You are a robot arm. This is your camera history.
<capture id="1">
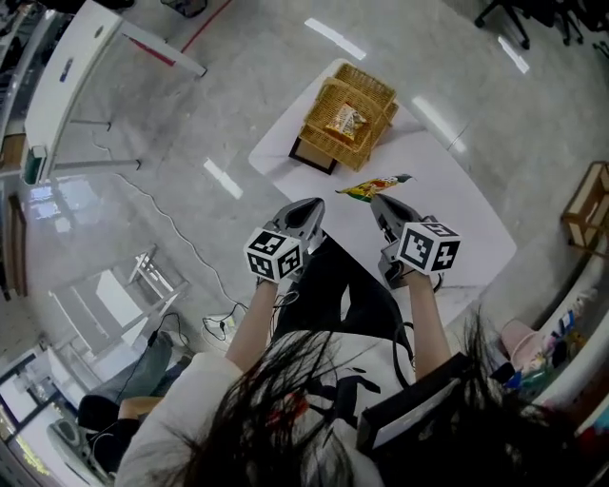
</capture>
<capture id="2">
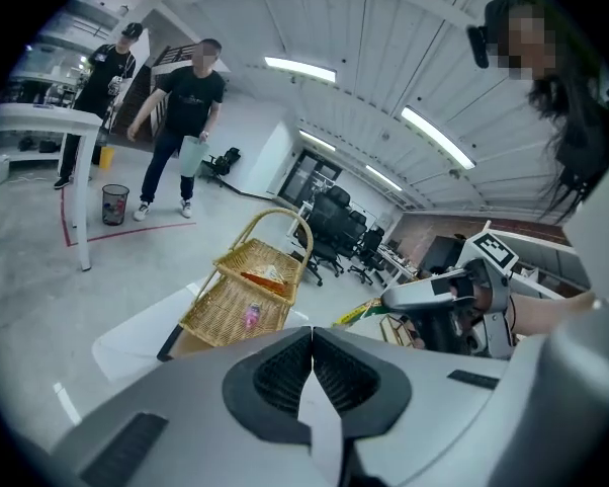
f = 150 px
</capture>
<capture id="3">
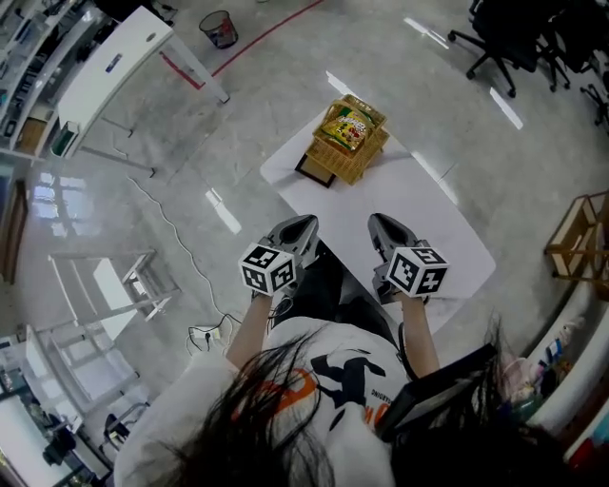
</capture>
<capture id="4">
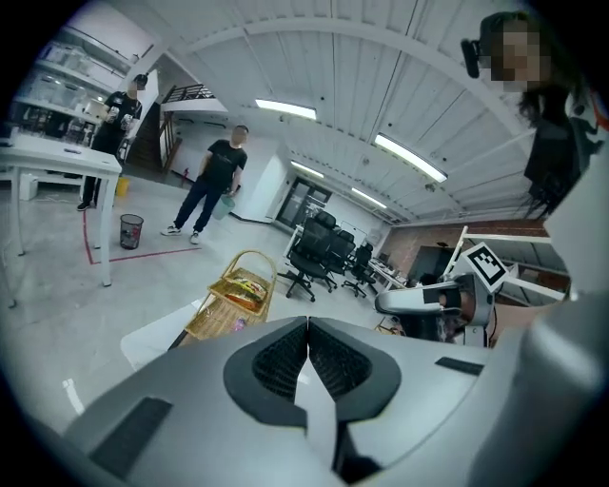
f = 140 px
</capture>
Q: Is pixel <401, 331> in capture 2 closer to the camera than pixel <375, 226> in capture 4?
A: Yes.
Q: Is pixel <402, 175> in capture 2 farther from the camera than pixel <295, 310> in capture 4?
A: Yes.
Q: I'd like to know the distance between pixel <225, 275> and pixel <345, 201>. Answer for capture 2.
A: 1.92 m.
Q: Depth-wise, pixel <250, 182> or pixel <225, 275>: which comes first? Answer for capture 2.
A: Pixel <225, 275>.
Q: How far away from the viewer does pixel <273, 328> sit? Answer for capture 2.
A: 0.38 m.
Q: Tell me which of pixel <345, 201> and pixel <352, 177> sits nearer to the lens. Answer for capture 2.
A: Pixel <345, 201>.
